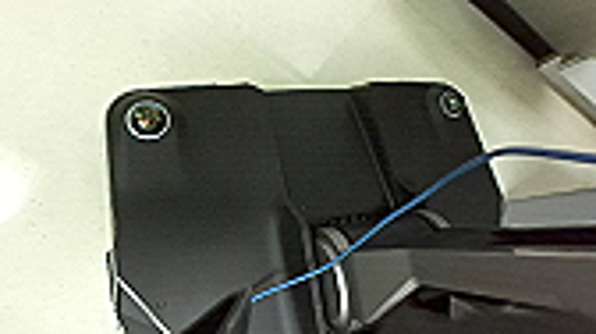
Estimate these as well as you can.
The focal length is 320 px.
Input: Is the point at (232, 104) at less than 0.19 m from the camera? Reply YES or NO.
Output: NO.
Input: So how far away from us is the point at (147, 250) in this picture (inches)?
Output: 15.5 in.
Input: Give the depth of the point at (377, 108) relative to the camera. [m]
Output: 0.566 m.
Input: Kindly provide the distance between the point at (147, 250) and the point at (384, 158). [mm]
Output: 382 mm.
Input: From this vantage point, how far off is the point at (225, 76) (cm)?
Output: 78.6 cm.
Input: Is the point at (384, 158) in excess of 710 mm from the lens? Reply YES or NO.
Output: NO.
